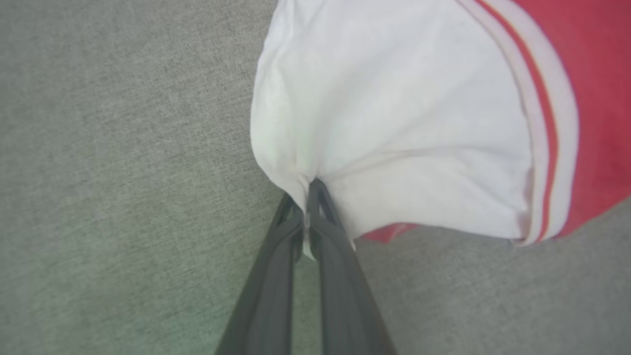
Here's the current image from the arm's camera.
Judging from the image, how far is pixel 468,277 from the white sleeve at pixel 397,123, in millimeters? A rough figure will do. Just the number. 72
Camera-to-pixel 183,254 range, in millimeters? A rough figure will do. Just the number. 99
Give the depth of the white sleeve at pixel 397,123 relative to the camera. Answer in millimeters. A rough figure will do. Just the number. 104
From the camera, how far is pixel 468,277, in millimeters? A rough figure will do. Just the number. 102
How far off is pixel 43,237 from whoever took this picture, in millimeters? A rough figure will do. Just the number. 98
